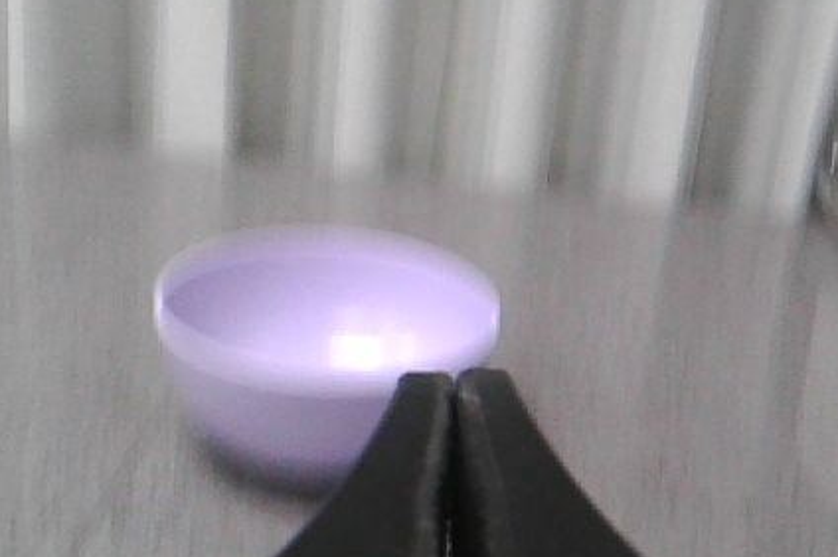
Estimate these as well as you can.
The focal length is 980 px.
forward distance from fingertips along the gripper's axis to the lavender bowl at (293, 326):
28.9 centimeters
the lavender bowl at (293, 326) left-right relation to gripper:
Left
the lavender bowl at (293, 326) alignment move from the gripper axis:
Left 7.0 centimeters, down 14.0 centimeters
